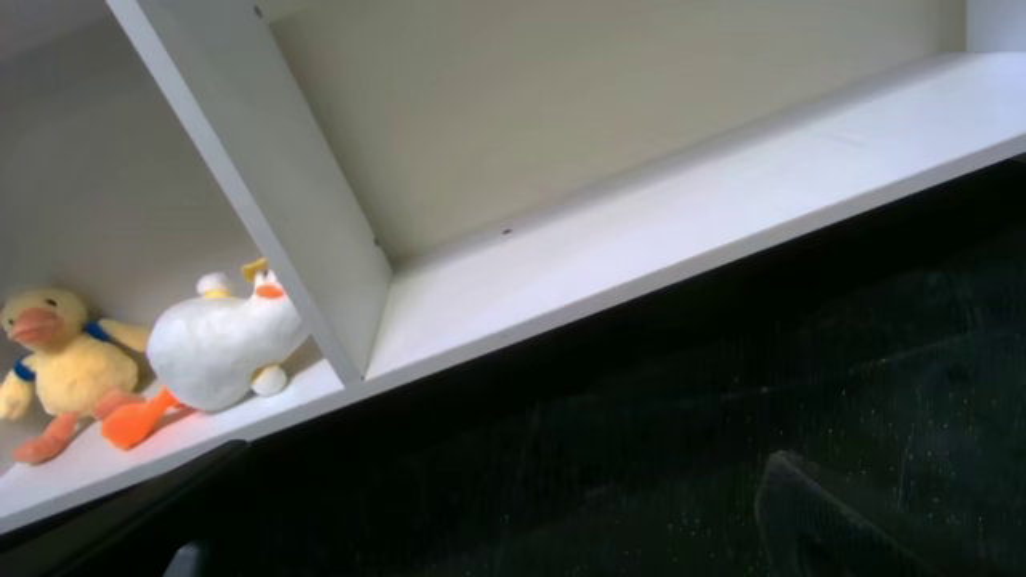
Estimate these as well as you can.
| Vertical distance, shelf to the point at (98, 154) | 178 millimeters. |
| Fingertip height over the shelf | 85 millimeters. |
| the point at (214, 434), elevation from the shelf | 0 millimeters. |
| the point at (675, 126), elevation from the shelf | 26 millimeters. |
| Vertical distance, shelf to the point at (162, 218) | 116 millimeters. |
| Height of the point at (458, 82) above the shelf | 124 millimeters. |
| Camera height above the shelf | 154 millimeters. |
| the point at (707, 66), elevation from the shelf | 63 millimeters. |
